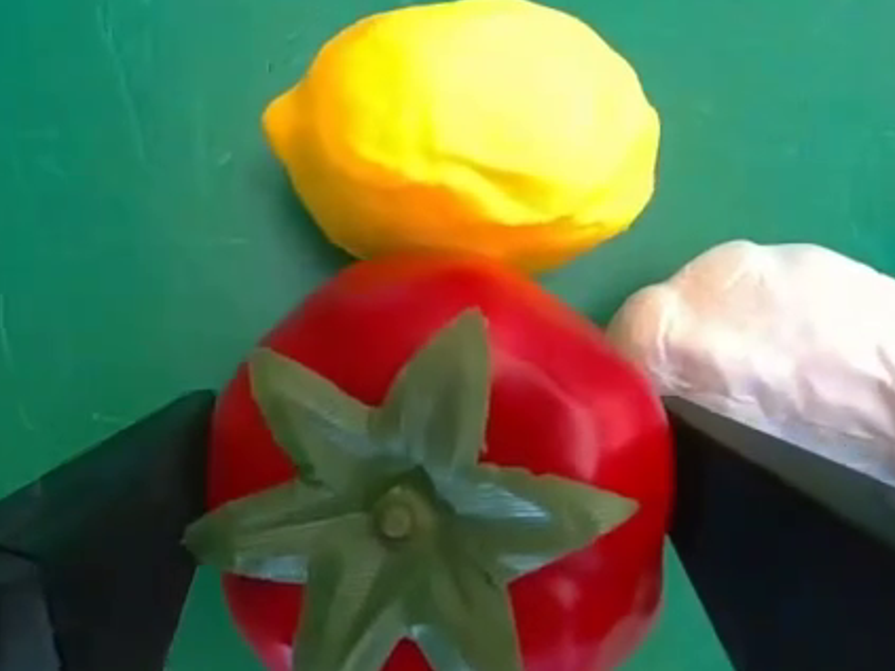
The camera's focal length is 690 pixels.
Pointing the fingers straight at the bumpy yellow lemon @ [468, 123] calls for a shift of 0.4 cm right and 4.5 cm up.
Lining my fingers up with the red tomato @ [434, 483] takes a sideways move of 0.4 cm left.
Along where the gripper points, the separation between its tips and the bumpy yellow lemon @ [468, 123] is 1.3 cm.
